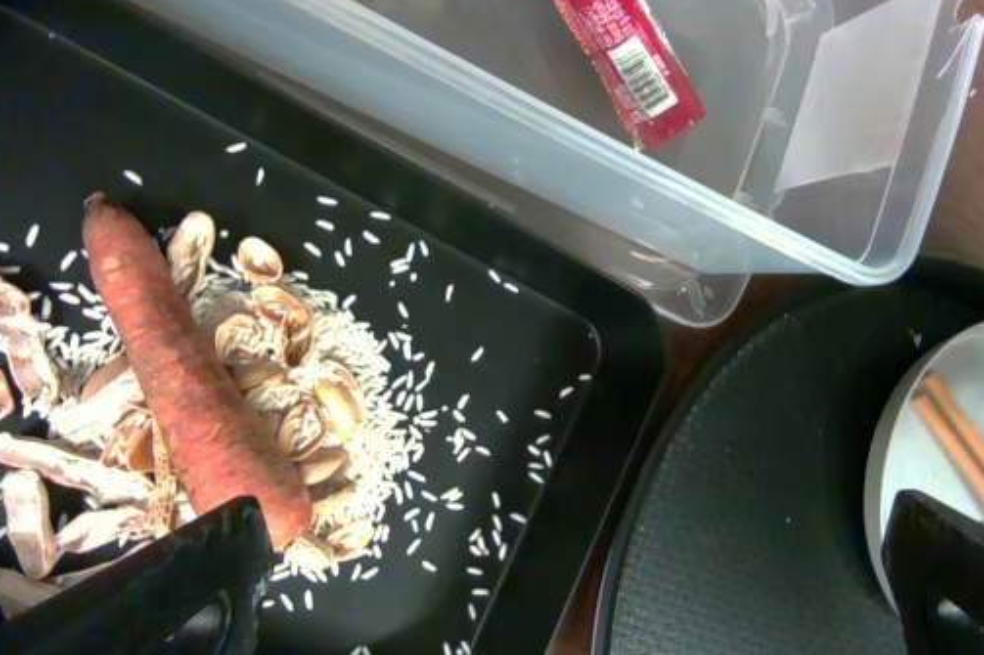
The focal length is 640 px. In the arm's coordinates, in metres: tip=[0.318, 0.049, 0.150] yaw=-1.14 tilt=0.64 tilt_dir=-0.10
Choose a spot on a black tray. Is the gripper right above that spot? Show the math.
Black tray: pixel (92, 98)
Spot straight below the gripper: (432, 425)
Gap right in the image: about -0.116 m
Gap up in the image: about 0.112 m
Image right, in the arm's axes = (cos(yaw), sin(yaw)) = (cos(-1.14), sin(-1.14)) = (0.418, -0.909)
Image up, in the arm's axes = (-sin(yaw), cos(yaw)) = (0.909, 0.418)
Move = gap right * image right + gap up * image up = -0.116 * (0.418, -0.909) + 0.112 * (0.909, 0.418) = (0.053, 0.152) m
Target = tip + move = (0.318, 0.049) + (0.053, 0.152) = (0.371, 0.201) m
Distance to move = sqrt(0.053^2 + 0.152^2) = 0.161 m
Lined up (within 0.02 m)? 0.161 >= 0.02, so no
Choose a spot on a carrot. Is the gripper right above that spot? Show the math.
Carrot: pixel (231, 460)
Spot straight below the gripper: (432, 425)
Gap right in the image: about -0.064 m
Gap up in the image: about -0.006 m
Image right, in the arm's axes = (cos(yaw), sin(yaw)) = (cos(-1.14), sin(-1.14)) = (0.418, -0.909)
Image up, in the arm's axes = (-sin(yaw), cos(yaw)) = (0.909, 0.418)
Move = gap right * image right + gap up * image up = -0.064 * (0.418, -0.909) + (-0.006) * (0.909, 0.418) = (-0.032, 0.056) m
Target = tip + move = (0.318, 0.049) + (-0.032, 0.056) = (0.286, 0.105) m
Distance to move = sqrt((-0.032)^2 + 0.056^2) = 0.064 m
Lined up (within 0.02 m)? 0.064 >= 0.02, so no
